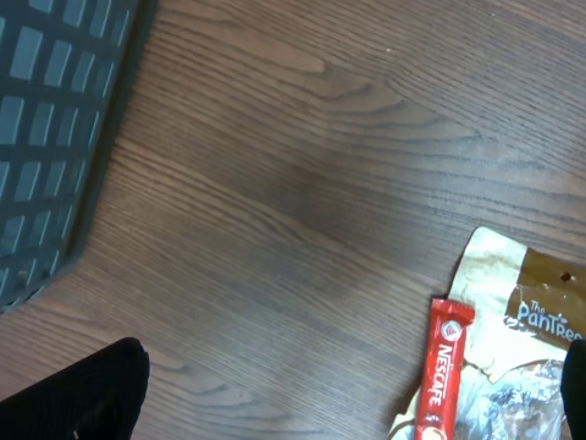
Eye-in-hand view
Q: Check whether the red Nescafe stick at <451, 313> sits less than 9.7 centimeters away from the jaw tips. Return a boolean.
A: false
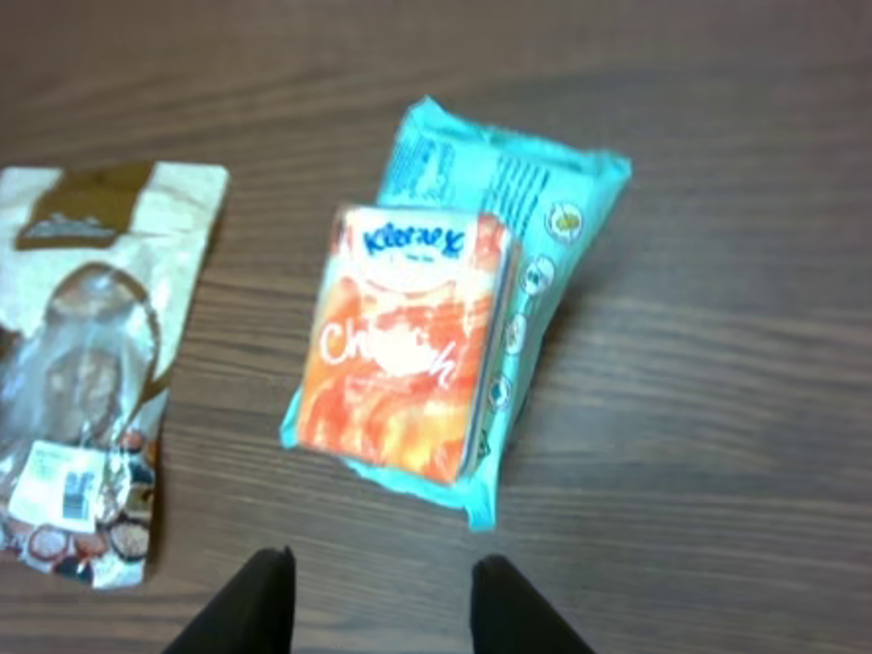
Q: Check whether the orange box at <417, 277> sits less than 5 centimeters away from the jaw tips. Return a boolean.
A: false
